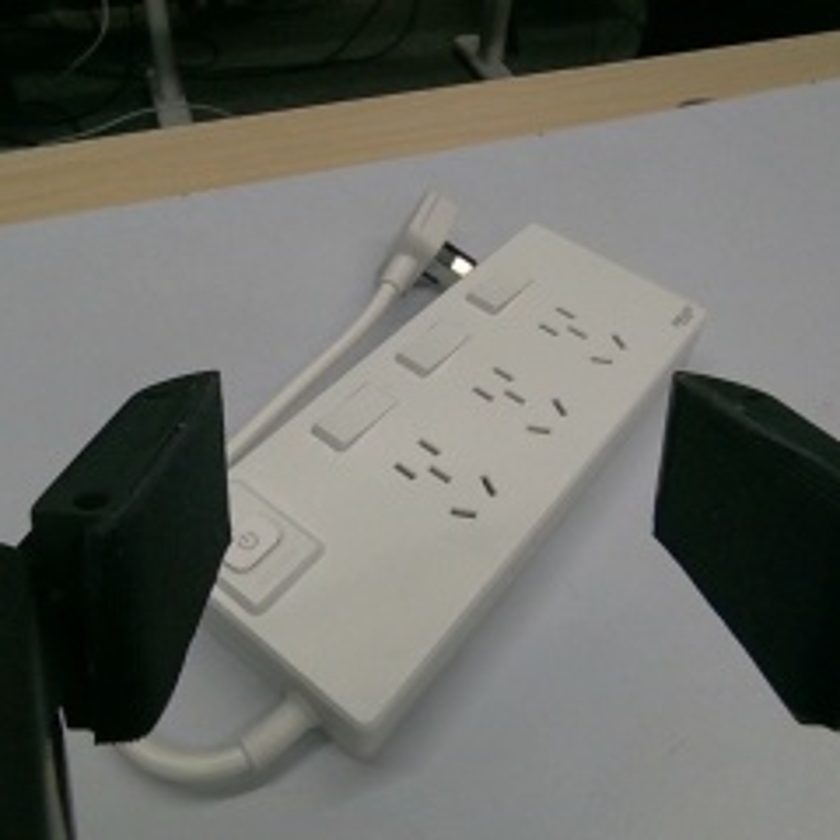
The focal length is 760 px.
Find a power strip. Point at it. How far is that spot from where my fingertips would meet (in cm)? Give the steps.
Where the fingertips would meet: pixel (463, 433), depth ~ 11.2 cm
Power strip: pixel (404, 491), depth ~ 23.6 cm
Ahead = object depth - fingertip depth = 23.6 - 11.2 = 12.4 cm
Right of the fingertips ~ -0.7 cm
Down from the fingertips ~ 2.0 cm
Total distance = sqrt(ahead**2 + right**2 + down**2) = sqrt(12.4**2 + (-0.7)**2 + 2.0**2) = 12.6 cm
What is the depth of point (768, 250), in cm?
36.5
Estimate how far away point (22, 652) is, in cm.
6.1
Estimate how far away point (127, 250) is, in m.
0.336
